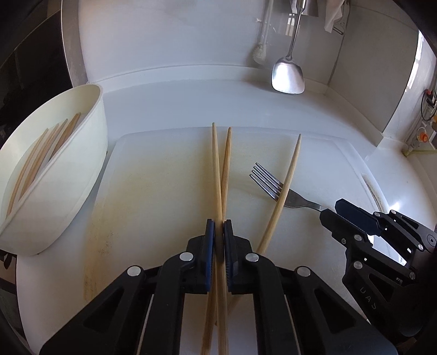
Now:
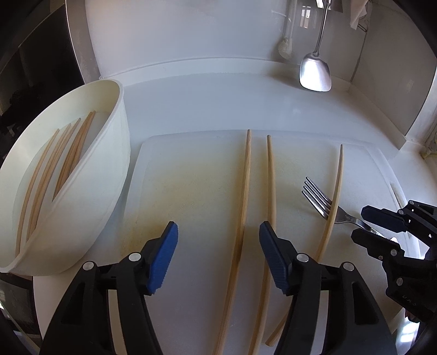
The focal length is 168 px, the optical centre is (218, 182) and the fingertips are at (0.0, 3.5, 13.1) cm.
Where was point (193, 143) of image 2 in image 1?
[160, 139]
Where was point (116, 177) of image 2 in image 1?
[90, 167]
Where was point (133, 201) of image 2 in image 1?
[103, 188]
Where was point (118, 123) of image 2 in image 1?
[95, 120]
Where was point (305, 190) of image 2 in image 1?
[254, 174]
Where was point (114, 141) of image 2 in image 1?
[90, 136]
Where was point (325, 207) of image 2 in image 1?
[276, 190]
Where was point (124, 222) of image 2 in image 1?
[95, 206]
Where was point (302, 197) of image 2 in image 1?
[253, 181]
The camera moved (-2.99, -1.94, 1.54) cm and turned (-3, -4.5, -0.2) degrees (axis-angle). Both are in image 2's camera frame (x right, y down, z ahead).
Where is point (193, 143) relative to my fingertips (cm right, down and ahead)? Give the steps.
Match in image 1: (160, 139)
Lens distortion: too large to triangulate
Depth by eye ~ 18.1 cm
Right of the camera ~ -2.8 cm
Down from the camera ~ -4.4 cm
Offset = (right, down, depth) - fingertips = (-2.8, -4.4, 18.1) - (0.0, 3.5, 13.1) = (-2.8, -7.9, 5.0) cm
Between the fingers? no
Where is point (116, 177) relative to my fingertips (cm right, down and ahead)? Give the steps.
Match in image 1: (90, 167)
Lens distortion: too large to triangulate
Depth by eye ~ 12.9 cm
Right of the camera ~ -9.0 cm
Down from the camera ~ -0.5 cm
Offset = (right, down, depth) - fingertips = (-9.0, -0.5, 12.9) - (0.0, 3.5, 13.1) = (-9.0, -4.0, -0.2) cm
Between the fingers? no
